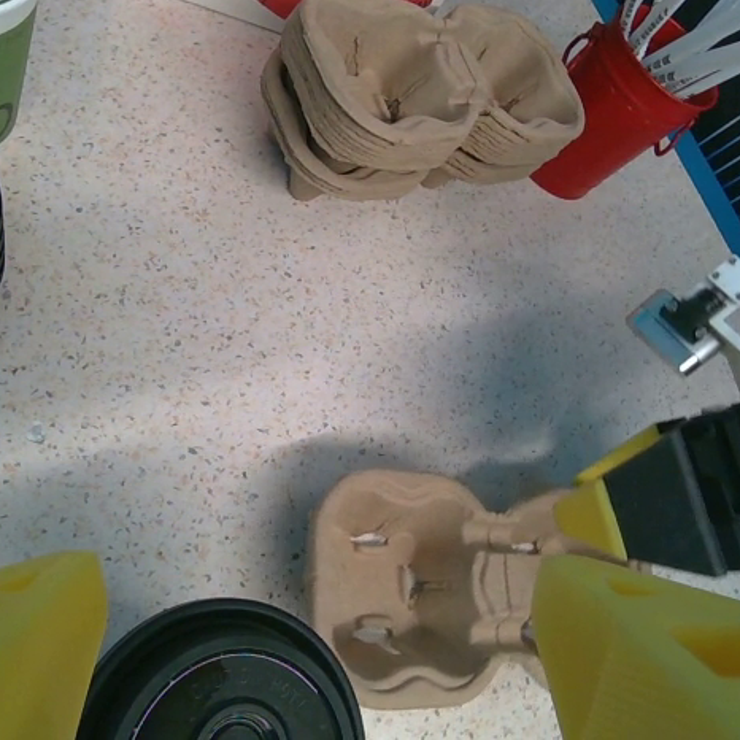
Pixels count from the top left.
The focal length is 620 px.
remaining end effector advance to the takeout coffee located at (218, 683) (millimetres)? 40 millimetres.
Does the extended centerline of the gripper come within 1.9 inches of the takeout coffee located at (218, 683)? No.
